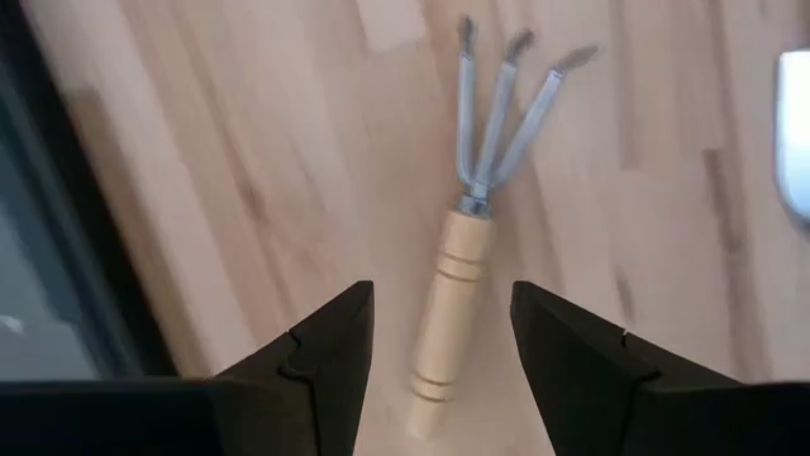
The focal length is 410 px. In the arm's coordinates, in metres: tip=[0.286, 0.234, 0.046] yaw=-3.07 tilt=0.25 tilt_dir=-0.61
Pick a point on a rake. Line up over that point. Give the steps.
Rake: at (446, 316)
Spot straight below the gripper: (459, 260)
Error right in the picture ≈ -0.005 m
Error up in the picture ≈ -0.024 m
Picture right, in the arm's axes = (cos(yaw), sin(yaw)) = (cos(-3.07), sin(-3.07)) = (-0.997, -0.072)
Picture up, in the arm's axes = (-sin(yaw), cos(yaw)) = (0.072, -0.997)
Move = error right × picture right + error up × picture up = -0.005 × (-0.997, -0.072) + (-0.024) × (0.072, -0.997) = (0.003, 0.024) m
New position = tip + move = (0.286, 0.234) + (0.003, 0.024) = (0.289, 0.258) m
Distance to move = √(0.003² + 0.024²) = 0.024 m
Lined up already (within 0.02 m)? 0.024 ≥ 0.02, so no
